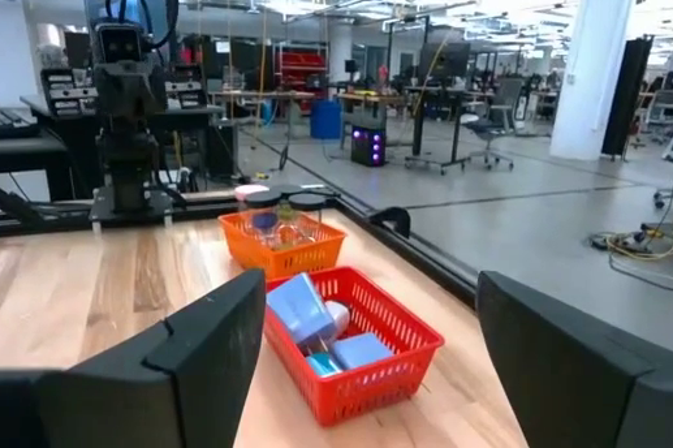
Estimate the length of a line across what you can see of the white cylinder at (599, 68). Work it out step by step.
Real size ≈ 54.1 cm
Edge pixels: (567, 62), (617, 72)
Size in the image = √((617 − 567)² + (72 − 62)²) = 51 px
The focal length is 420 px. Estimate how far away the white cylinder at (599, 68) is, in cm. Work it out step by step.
Distance from the camera = focal length × real size / size in the image = 420 × 54.1 / 51 = 445.5 cm
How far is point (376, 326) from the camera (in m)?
0.404
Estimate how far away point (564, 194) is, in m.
4.435
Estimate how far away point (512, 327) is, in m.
0.088
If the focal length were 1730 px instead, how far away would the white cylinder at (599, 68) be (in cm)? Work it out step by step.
Distance from the camera = focal length × real size / size in the image = 1730 × 54.1 / 51 = 1835.2 cm
